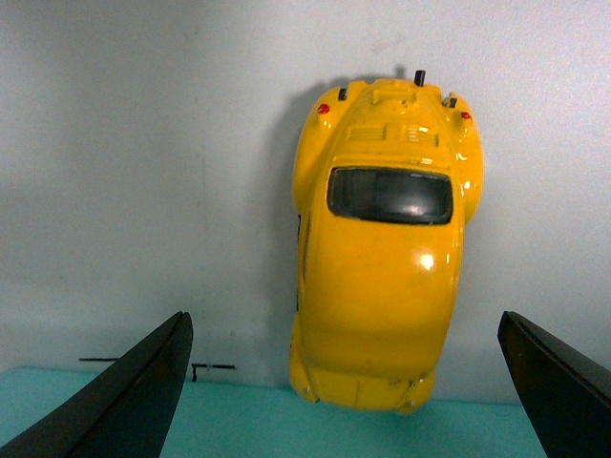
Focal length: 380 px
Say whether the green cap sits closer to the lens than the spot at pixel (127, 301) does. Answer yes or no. Not in this picture
Where in the image do you see the yellow beetle toy, and how far from the camera (in centimetres)? (382, 277), 7.8 cm
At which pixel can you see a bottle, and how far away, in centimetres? Not found
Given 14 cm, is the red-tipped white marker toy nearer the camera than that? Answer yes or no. Not in the image
Estimate depth: the spot at pixel (260, 301). 13.2 cm
